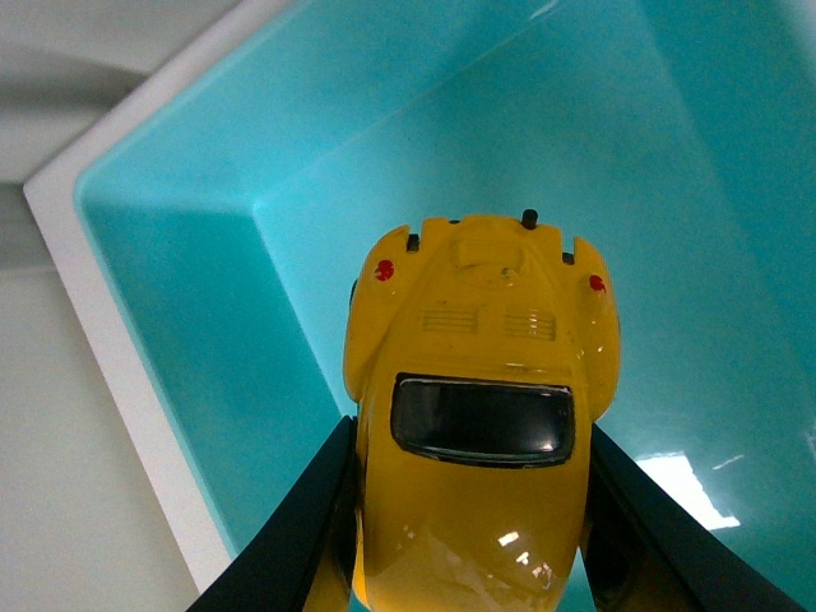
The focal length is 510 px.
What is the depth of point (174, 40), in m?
0.260
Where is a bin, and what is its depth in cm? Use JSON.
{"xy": [166, 319], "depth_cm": 23.2}
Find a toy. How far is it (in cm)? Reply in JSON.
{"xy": [478, 421], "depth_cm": 7.2}
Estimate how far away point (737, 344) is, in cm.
22.5
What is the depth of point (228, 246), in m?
0.278
